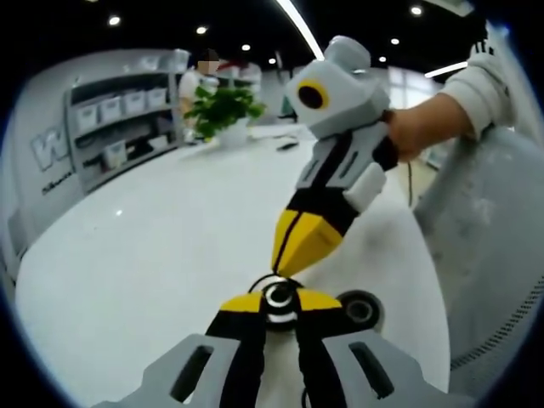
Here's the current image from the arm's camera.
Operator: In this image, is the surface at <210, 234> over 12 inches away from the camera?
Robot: No.
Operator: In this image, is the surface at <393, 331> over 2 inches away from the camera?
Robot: Yes.
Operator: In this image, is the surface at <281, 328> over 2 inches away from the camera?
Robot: Yes.
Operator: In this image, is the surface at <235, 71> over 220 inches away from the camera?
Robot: No.
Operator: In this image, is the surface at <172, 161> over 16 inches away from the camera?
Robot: Yes.
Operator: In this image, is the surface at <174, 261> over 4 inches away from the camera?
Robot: Yes.
